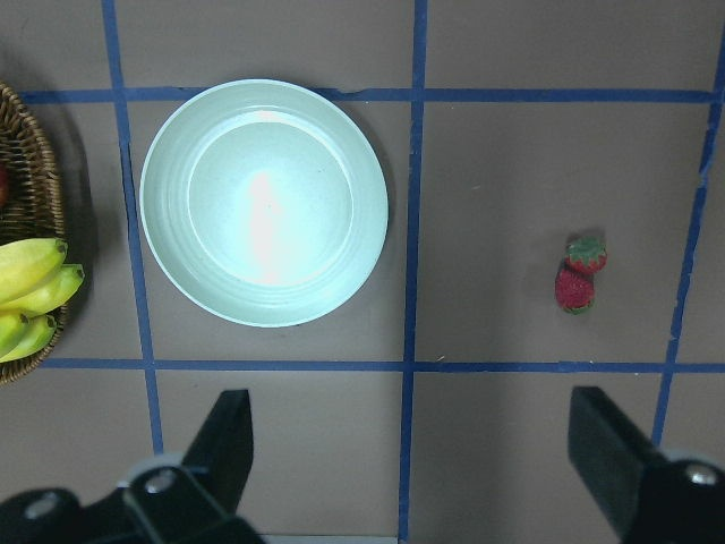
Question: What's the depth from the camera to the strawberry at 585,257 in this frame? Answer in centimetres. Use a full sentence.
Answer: From where the picture was taken, the strawberry at 585,257 is about 43.1 centimetres away.

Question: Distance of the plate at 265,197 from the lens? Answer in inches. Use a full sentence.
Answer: From where the picture was taken, the plate at 265,197 is about 17.3 inches away.

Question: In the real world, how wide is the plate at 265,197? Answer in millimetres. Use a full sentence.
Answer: To fit around the plate at 265,197, the fingers should spread 196 millimetres.

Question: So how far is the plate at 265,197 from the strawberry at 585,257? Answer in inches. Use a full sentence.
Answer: The segment joining the plate at 265,197 and the strawberry at 585,257 has a length of 10.5 inches.

